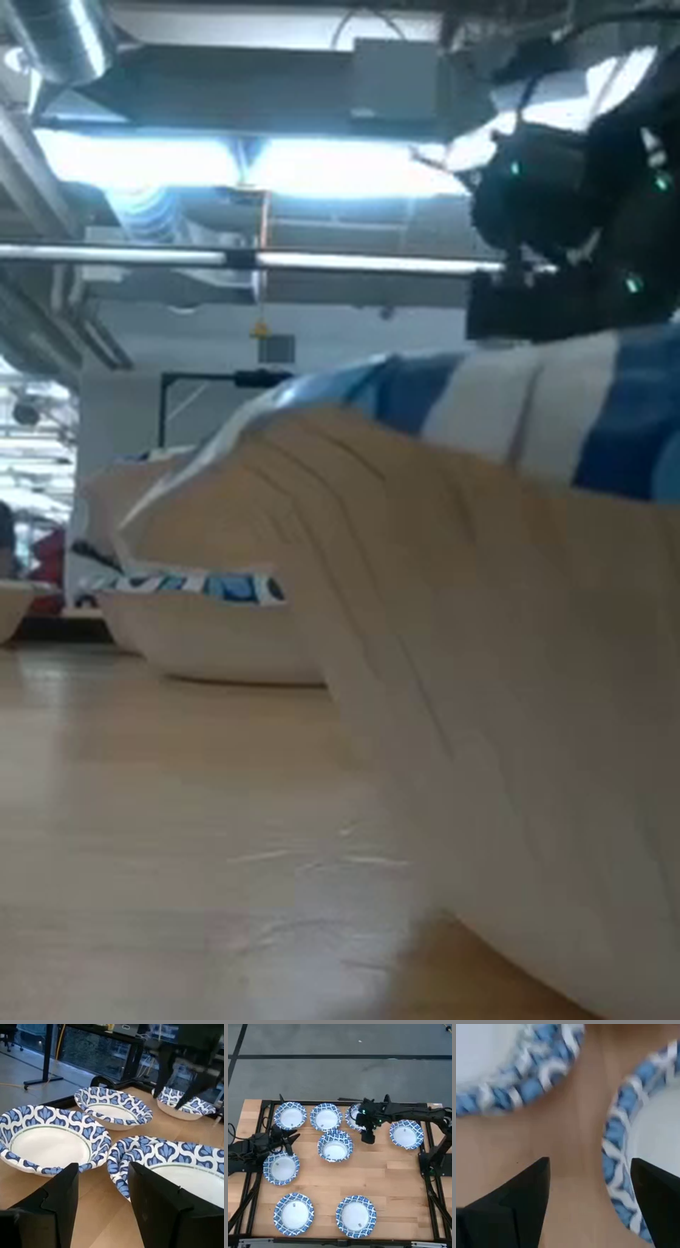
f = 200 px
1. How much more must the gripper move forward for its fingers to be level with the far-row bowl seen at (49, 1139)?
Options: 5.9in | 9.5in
9.5in
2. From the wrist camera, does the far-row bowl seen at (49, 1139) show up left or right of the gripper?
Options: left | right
left
